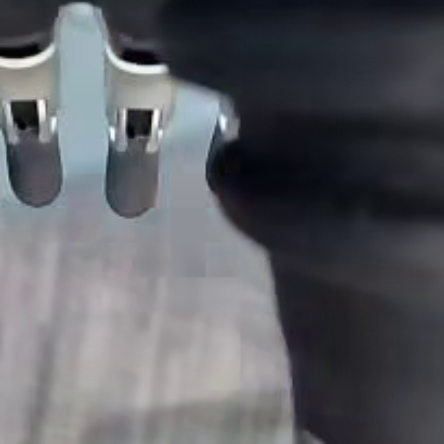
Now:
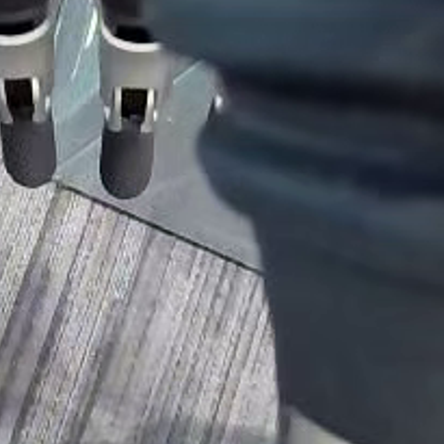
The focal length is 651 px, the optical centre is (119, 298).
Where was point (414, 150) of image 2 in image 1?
on the gripper
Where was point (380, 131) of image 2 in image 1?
on the gripper
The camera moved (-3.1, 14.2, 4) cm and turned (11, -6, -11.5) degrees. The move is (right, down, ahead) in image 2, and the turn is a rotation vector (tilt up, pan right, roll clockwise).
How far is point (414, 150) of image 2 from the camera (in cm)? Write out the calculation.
Same point in image 1: it moves with the camera, so can't triangulate
Depth by eye ≈ 5.2 cm
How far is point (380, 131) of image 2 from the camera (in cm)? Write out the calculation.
Same point in image 1: it moves with the camera, so can't triangulate
Depth by eye ≈ 5.2 cm
